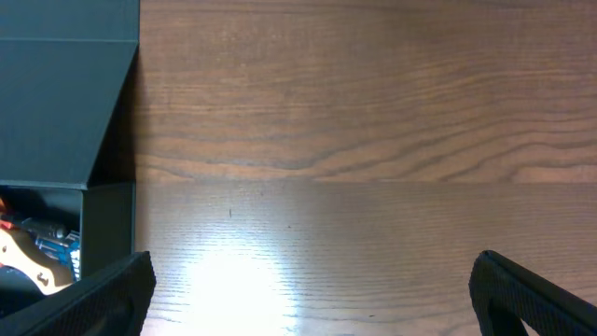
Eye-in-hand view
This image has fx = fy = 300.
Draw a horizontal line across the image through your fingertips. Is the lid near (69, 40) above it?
yes
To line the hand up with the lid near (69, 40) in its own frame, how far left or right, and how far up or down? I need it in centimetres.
27.6 centimetres left / 6.0 centimetres up
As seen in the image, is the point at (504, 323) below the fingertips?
yes
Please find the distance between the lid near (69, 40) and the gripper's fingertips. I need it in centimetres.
about 42.5 centimetres
